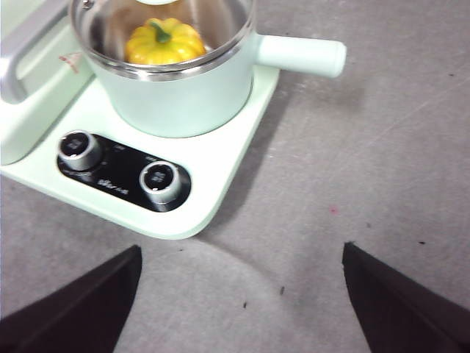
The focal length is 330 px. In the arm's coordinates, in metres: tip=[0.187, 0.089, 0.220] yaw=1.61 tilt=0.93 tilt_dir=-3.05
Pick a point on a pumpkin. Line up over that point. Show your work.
Pumpkin: at (163, 43)
Spot straight below the gripper: (255, 330)
Error right in the picture ≈ -0.081 m
Error up in the picture ≈ 0.235 m
Picture right, in the arm's axes = (cos(yaw), sin(yaw)) = (cos(1.61), sin(1.61)) = (-0.039, 0.999)
Picture up, in the arm's axes = (-sin(yaw), cos(yaw)) = (-0.999, -0.039)
Move = error right × picture right + error up × picture up = -0.081 × (-0.039, 0.999) + 0.235 × (-0.999, -0.039) = (-0.232, -0.090) m
Target = tip + move = (0.187, 0.089) + (-0.232, -0.090) = (-0.045, -0.001) m
Length of the move = √((-0.232)² + (-0.090)²) = 0.249 m
Lined up before the move (within 0.02 m)? 0.249 ≥ 0.02, so no
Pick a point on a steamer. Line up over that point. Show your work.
Steamer: at (184, 96)
Spot straight below the gripper: (255, 330)
Error right in the picture ≈ -0.054 m
Error up in the picture ≈ 0.163 m
Picture right, in the arm's axes = (cos(yaw), sin(yaw)) = (cos(1.61), sin(1.61)) = (-0.039, 0.999)
Picture up, in the arm's axes = (-sin(yaw), cos(yaw)) = (-0.999, -0.039)
Move = error right × picture right + error up × picture up = -0.054 × (-0.039, 0.999) + 0.163 × (-0.999, -0.039) = (-0.161, -0.060) m
Target = tip + move = (0.187, 0.089) + (-0.161, -0.060) = (0.026, 0.029) m
Length of the move = √((-0.161)² + (-0.060)²) = 0.172 m
Lined up before the move (within 0.02 m)? 0.172 ≥ 0.02, so no
